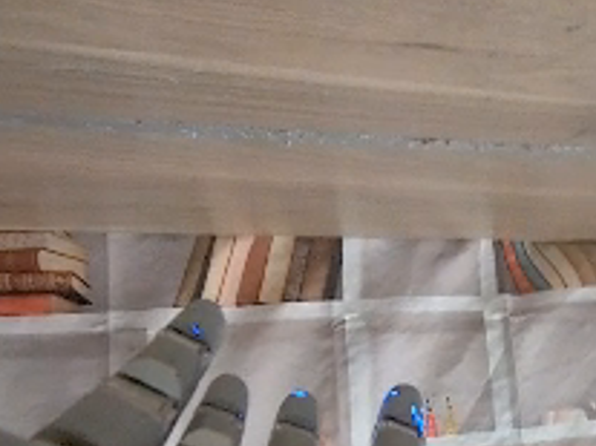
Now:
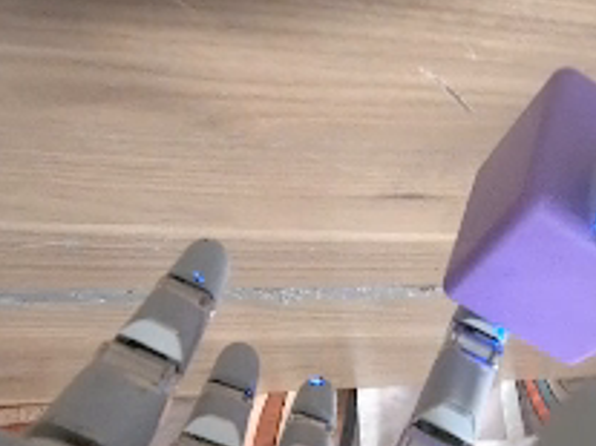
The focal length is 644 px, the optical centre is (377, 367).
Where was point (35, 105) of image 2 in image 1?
out of view
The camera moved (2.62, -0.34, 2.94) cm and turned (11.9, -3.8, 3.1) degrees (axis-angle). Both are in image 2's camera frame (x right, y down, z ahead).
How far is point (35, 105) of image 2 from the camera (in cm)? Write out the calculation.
Match in image 1: out of view, so can't triangulate
Depth ≈ 23.6 cm
